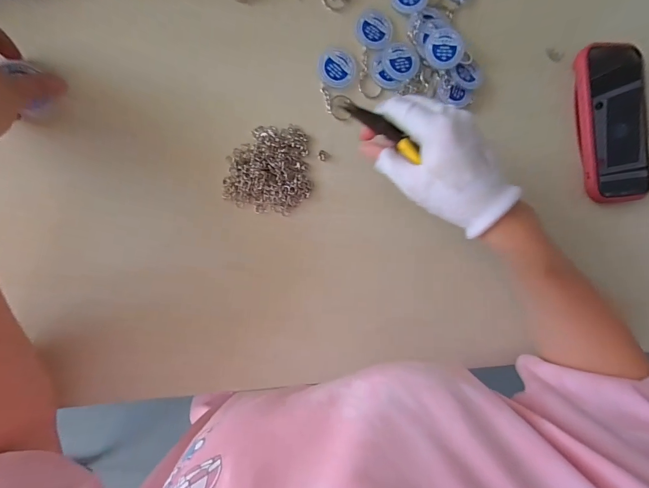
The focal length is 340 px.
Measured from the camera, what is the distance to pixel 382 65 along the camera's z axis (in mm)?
330

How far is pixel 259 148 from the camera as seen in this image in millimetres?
307

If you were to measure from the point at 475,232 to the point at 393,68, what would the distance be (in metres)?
0.183

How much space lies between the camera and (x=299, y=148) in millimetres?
316

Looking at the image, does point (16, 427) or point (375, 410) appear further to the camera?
point (16, 427)

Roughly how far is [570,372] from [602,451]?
76mm

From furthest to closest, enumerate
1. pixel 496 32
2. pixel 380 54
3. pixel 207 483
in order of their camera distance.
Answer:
1. pixel 496 32
2. pixel 380 54
3. pixel 207 483

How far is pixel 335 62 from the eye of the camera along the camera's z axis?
32.4 centimetres

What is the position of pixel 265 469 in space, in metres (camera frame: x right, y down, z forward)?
(-0.035, 0.136, 0.203)

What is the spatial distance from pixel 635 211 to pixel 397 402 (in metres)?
0.579

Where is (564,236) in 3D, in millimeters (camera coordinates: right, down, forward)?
(472, -15, 663)

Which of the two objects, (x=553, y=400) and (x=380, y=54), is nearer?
(x=553, y=400)

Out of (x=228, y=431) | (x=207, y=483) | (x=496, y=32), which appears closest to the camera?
(x=207, y=483)

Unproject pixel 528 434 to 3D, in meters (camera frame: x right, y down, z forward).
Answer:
(0.121, 0.113, 0.200)

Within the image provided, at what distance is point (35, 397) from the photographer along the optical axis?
0.855ft

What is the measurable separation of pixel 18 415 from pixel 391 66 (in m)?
0.426

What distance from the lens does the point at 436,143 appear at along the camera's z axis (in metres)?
0.250

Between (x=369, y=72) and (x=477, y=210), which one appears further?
(x=369, y=72)

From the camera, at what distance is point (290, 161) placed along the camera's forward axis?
31.4cm

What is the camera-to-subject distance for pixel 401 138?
10.72 inches

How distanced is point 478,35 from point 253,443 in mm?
768

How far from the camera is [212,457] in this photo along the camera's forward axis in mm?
215

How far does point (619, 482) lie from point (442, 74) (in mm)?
336
